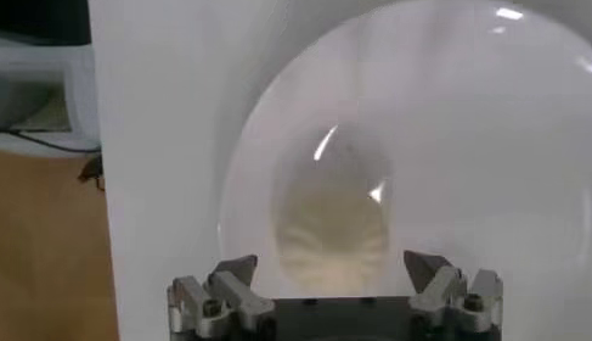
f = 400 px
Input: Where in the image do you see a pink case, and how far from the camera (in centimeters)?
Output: I don't see a pink case.
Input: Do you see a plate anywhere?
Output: yes
